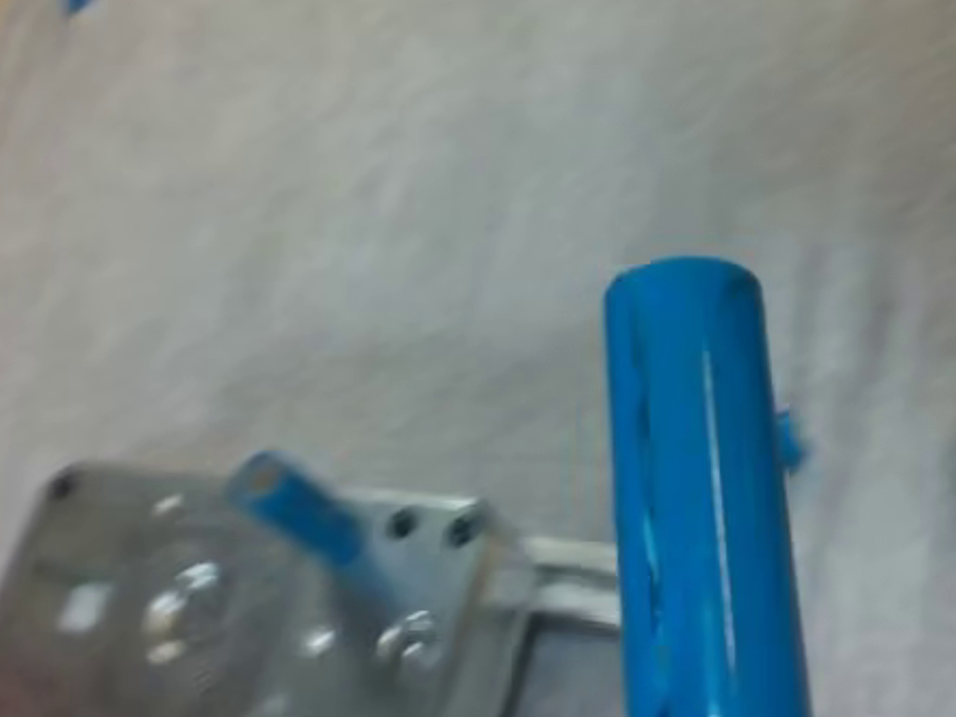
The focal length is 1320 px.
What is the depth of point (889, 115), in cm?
49.5
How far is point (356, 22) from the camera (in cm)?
62.1
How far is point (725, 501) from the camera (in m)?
0.104
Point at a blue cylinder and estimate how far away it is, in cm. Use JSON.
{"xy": [709, 614], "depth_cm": 10.1}
